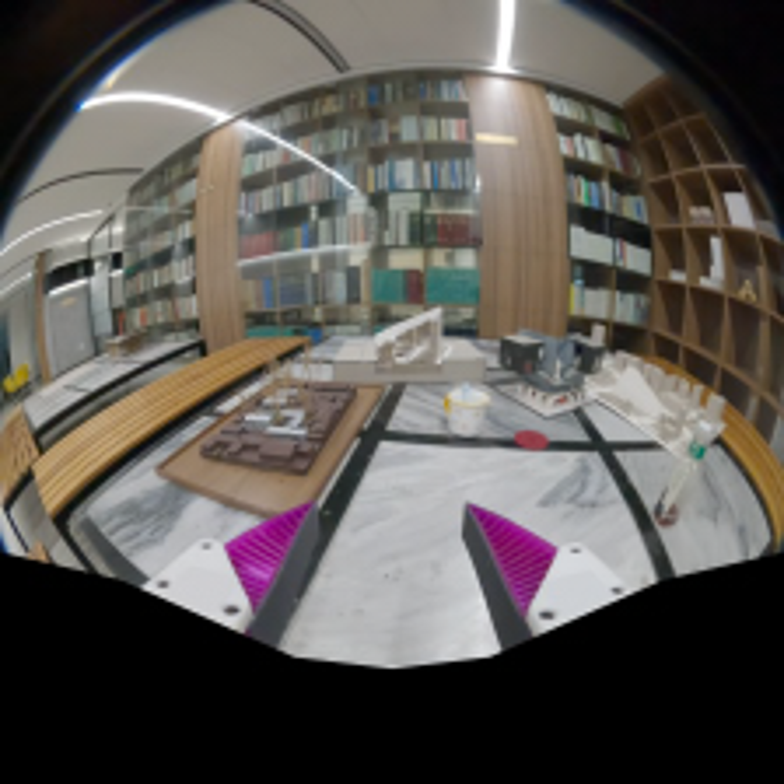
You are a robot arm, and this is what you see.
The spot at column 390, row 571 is 0.000 metres above the work surface.
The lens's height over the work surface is 0.387 metres.
